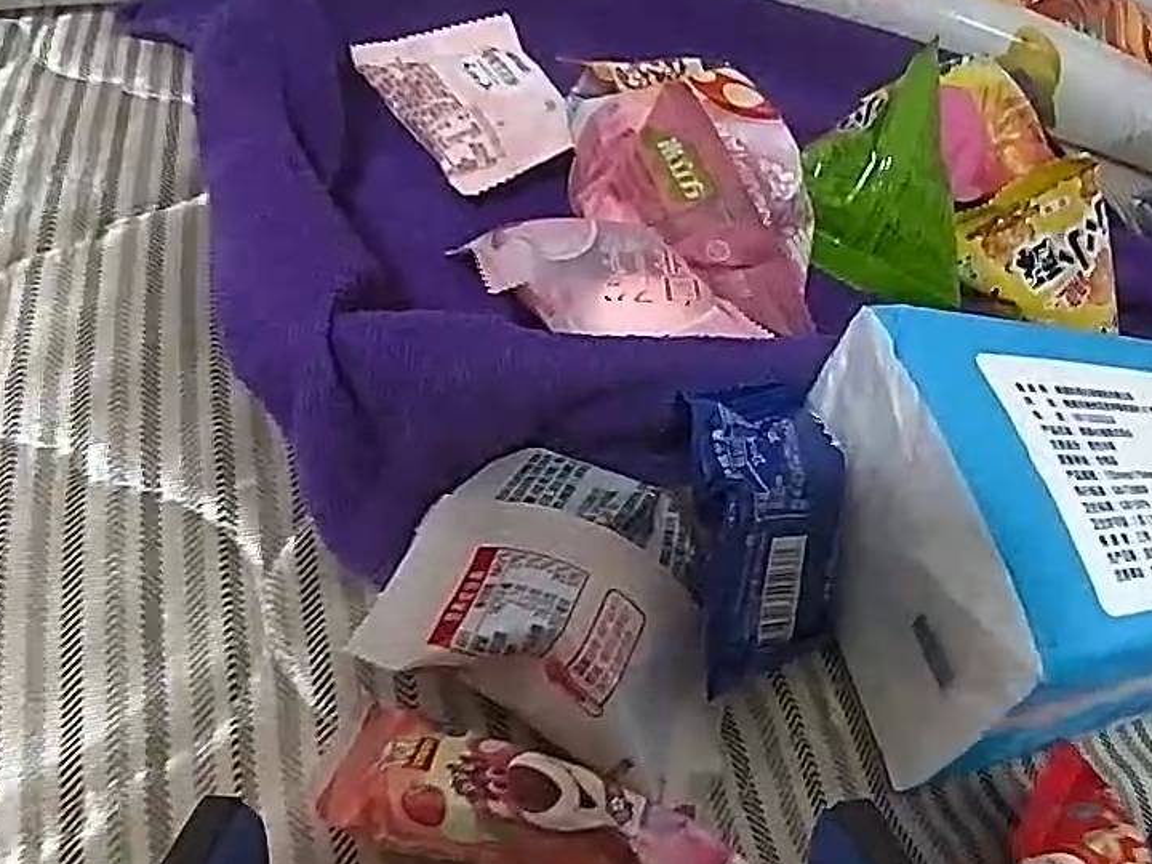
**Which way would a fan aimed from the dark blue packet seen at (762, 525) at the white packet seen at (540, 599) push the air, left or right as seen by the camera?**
left

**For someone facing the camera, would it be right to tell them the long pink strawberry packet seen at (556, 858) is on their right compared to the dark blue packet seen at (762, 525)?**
yes

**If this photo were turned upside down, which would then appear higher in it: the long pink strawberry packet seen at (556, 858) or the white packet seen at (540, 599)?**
the long pink strawberry packet

